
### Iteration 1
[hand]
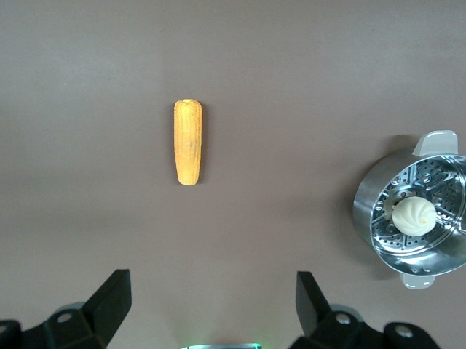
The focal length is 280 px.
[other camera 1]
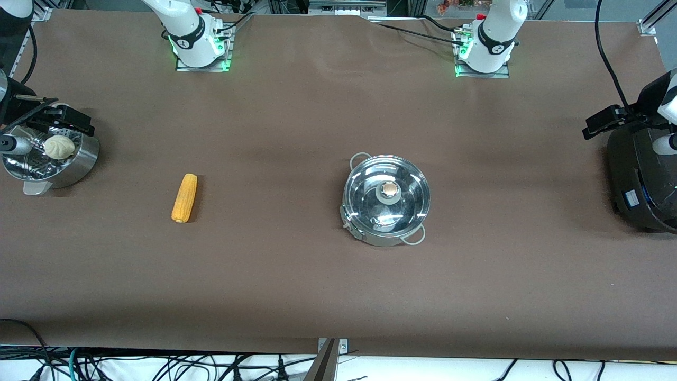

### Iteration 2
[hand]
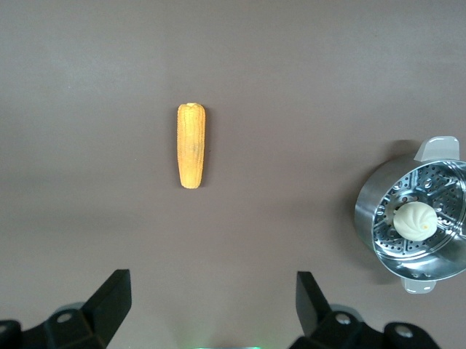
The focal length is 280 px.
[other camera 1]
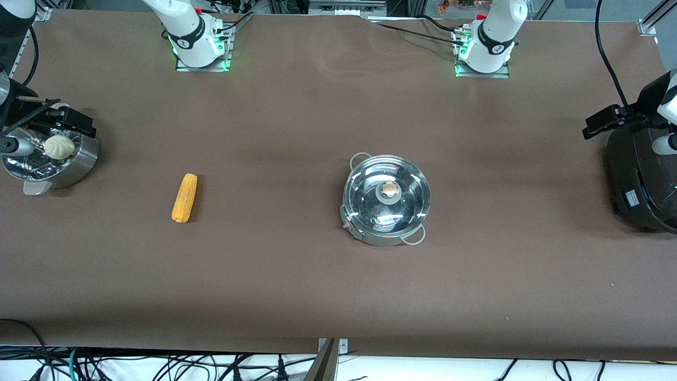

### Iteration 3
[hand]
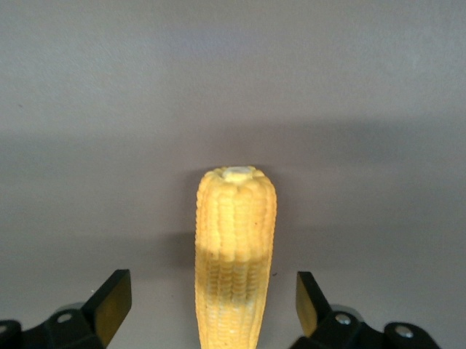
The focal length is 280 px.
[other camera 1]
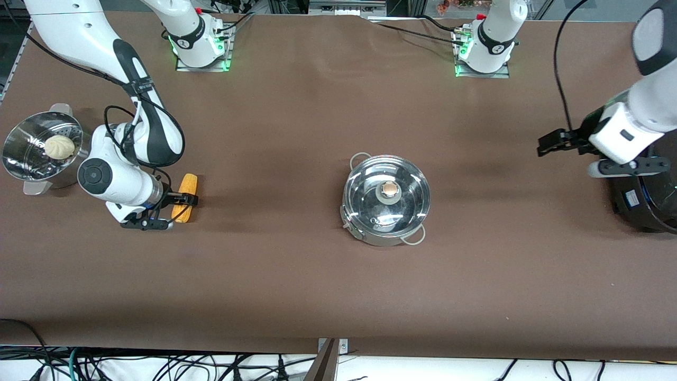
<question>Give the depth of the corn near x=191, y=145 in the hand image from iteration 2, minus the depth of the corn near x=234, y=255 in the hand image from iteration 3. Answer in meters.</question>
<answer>0.33m.</answer>
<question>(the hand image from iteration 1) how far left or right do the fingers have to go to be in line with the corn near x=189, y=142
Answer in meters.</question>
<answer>0.07m left.</answer>
